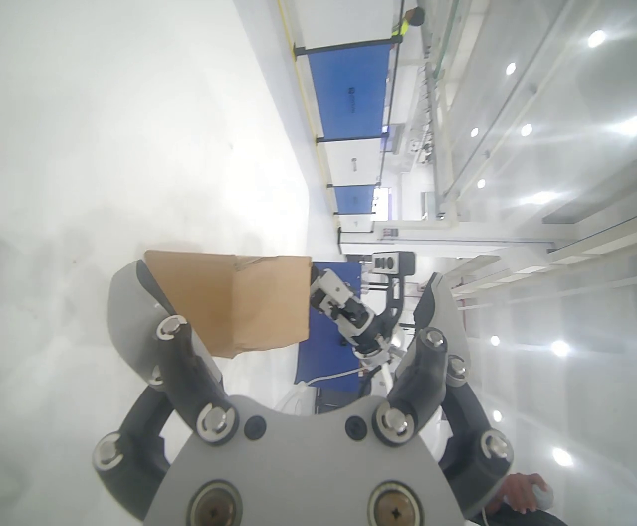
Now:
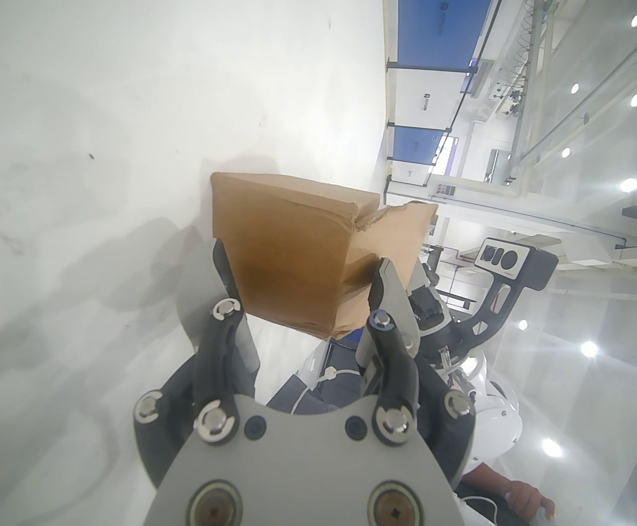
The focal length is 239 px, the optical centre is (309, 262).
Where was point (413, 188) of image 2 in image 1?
[362, 235]
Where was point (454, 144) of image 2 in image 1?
[389, 194]
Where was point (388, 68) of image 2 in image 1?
[317, 143]
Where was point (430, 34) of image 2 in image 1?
[345, 113]
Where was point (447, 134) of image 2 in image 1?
[378, 187]
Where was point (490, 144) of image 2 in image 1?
[419, 188]
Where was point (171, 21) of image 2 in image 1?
[111, 182]
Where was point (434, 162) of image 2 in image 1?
[374, 211]
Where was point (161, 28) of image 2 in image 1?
[105, 188]
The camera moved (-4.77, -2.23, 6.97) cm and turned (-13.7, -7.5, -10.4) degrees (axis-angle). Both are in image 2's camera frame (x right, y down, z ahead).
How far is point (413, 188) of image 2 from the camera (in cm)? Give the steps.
In image 1: (362, 235)
Lens distortion: small
Corrected for the turn = (362, 235) rotated by (13.7, 7.5, 10.4) degrees = (410, 186)
Parallax in x = 410 - 413 = -3 px, too small to triangulate
Depth ≈ 579.5 cm
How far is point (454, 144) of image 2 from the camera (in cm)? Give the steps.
In image 1: (389, 194)
Lens distortion: small
Corrected for the turn = (389, 194) rotated by (13.7, 7.5, 10.4) degrees = (455, 142)
Parallax in y = 142 - 144 = -2 px, too small to triangulate
Depth ≈ 547.9 cm
